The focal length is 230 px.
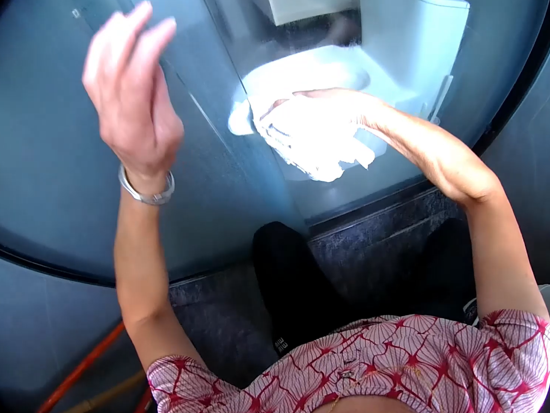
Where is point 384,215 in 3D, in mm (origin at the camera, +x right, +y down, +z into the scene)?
(405, 34, 780)

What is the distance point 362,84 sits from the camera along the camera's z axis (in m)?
0.68

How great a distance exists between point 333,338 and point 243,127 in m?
0.29

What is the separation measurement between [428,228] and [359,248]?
28.1 centimetres

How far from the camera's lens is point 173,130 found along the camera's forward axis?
0.490 ft

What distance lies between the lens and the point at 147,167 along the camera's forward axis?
15.5cm

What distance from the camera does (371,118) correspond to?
227 mm

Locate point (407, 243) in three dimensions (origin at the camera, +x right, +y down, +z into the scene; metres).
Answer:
(0.475, 0.137, 0.723)

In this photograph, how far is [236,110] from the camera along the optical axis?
253 mm

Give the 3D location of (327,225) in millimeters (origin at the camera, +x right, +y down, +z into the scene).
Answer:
(184, 67, 792)

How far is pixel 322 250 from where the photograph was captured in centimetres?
80.1

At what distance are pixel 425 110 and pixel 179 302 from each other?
1.26 meters

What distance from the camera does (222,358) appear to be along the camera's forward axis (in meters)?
0.71

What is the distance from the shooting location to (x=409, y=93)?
24.05 inches

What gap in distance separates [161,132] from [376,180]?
2.452ft

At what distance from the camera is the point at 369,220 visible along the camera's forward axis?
78.0 centimetres

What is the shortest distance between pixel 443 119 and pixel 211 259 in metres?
1.06
